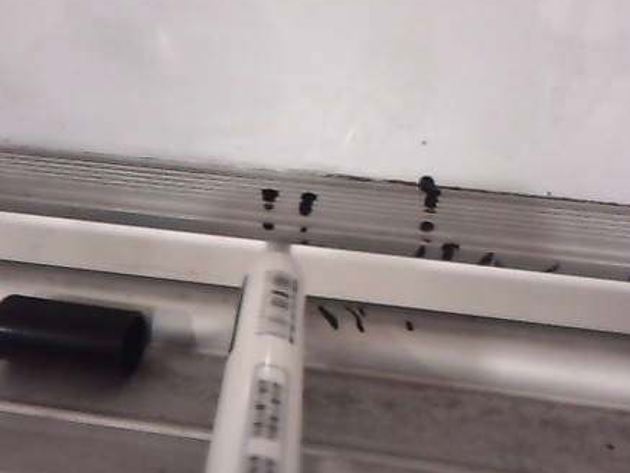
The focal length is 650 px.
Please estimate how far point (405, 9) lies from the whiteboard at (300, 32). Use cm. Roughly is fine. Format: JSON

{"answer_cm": 2}

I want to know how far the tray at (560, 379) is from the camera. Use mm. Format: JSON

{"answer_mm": 145}

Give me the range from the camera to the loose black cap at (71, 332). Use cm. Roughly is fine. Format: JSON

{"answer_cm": 14}

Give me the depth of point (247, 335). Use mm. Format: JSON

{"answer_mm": 129}

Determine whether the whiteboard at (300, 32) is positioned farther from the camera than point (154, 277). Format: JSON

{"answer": false}

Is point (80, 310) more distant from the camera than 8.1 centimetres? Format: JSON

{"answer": true}

